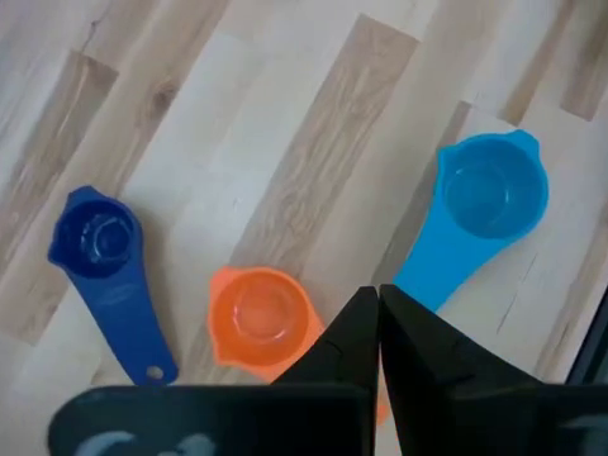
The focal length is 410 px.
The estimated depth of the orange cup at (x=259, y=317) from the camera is twenty-seven centimetres.
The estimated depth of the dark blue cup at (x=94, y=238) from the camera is twenty-eight centimetres.
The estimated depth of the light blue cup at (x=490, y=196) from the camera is twenty-seven centimetres.
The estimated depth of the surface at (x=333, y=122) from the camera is twenty-nine centimetres.
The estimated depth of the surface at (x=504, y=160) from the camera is twenty-five centimetres.
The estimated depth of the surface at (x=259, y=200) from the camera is twenty-eight centimetres.
